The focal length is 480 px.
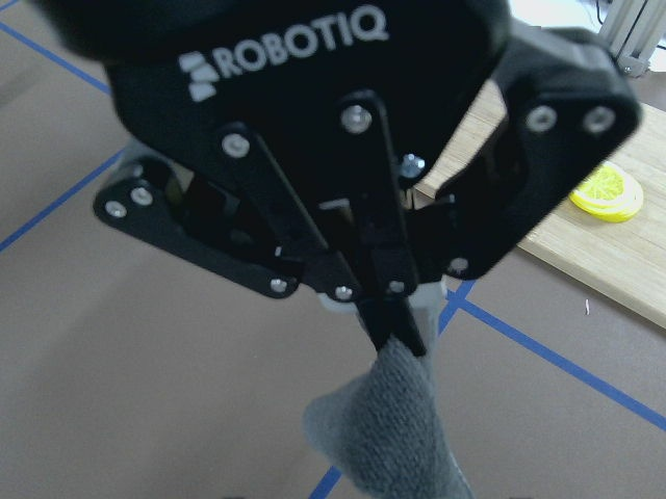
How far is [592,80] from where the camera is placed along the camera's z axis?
0.096m

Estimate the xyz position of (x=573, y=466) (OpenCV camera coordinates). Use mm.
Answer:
(175, 160, 350)

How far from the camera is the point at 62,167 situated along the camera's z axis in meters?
0.540

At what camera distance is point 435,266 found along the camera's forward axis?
151mm

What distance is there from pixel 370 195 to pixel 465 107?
31 mm

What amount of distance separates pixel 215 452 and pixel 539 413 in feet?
0.823

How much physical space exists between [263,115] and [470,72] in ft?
0.139

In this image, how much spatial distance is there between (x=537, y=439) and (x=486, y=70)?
34.4cm

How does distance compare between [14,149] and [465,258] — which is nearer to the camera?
[465,258]

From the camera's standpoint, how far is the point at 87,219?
497 millimetres

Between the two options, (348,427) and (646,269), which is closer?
(348,427)

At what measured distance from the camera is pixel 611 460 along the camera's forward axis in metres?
0.351

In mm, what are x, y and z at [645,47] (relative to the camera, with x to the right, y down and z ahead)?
(351, -227, 540)

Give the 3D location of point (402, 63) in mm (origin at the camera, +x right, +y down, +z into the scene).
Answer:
(13, -35, 92)

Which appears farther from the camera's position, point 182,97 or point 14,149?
point 14,149

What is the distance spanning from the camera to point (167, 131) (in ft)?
0.339

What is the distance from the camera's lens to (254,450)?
368 millimetres

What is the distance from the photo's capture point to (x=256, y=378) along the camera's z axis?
39.8 centimetres

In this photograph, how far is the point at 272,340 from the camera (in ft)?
1.361

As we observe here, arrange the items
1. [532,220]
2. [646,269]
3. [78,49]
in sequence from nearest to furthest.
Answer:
[78,49], [532,220], [646,269]

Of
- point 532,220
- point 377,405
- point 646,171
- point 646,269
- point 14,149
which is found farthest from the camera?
point 14,149

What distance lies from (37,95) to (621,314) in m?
0.702

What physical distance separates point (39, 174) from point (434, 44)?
56.8 centimetres
